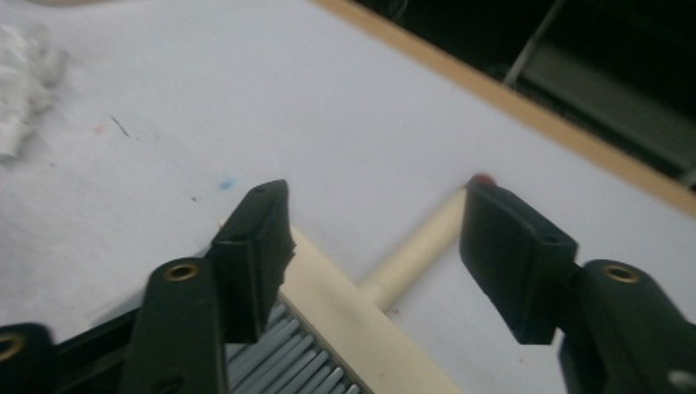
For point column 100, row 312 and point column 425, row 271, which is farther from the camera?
Point column 425, row 271
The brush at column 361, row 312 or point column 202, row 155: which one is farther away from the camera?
Point column 202, row 155
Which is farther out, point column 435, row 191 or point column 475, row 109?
Point column 475, row 109
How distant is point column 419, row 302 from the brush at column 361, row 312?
Around 3.8 centimetres
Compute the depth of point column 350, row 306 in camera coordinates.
Around 19.0 centimetres
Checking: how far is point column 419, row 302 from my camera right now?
Around 20.7 centimetres
